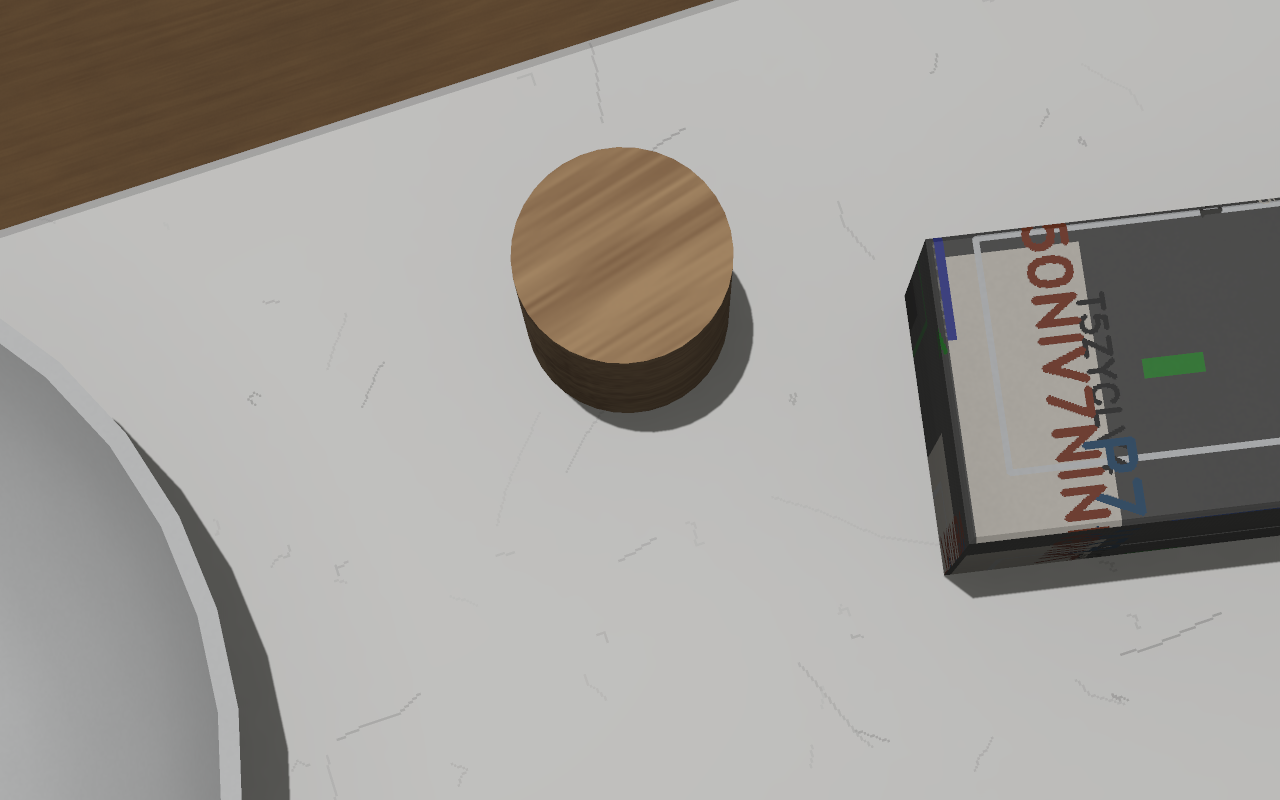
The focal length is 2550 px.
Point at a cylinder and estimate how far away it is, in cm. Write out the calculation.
Pixel: (624, 278)
Edges: (512, 274), (730, 285)
Size in the image = sqrt((730 - 512)^2 + (285 - 274)^2) = 218 px
True size: about 3.2 cm
Distance = focal length * true size / size in the image = 2550 * 3.2 / 218 = 37.4 cm
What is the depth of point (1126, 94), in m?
0.418
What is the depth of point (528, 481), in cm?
40.7
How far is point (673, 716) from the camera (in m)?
0.400
